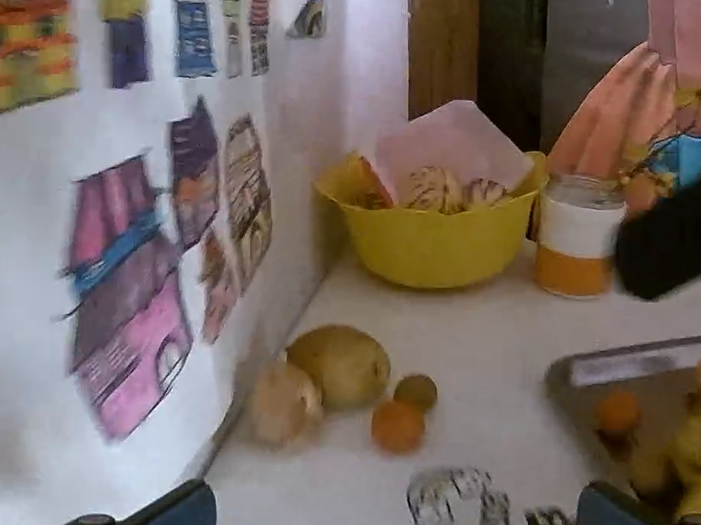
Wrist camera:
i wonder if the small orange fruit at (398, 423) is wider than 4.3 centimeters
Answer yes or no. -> no
